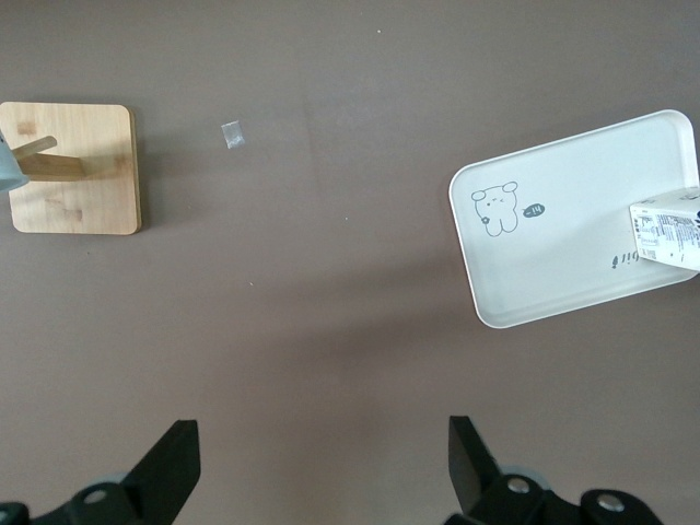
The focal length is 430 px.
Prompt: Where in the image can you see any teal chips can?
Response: I can't tell, because I don't see any teal chips can.

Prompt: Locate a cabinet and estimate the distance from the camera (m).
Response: I don't see a cabinet.

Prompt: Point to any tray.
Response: 559,252

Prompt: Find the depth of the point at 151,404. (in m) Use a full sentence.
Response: The image puts the point at 151,404 at a depth of 0.595 m.

